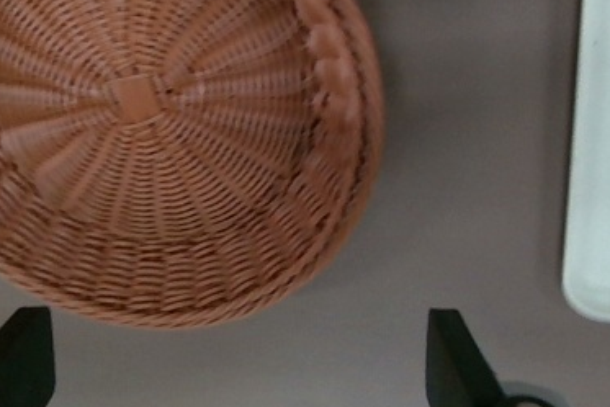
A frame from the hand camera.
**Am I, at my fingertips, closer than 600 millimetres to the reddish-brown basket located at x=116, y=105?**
yes

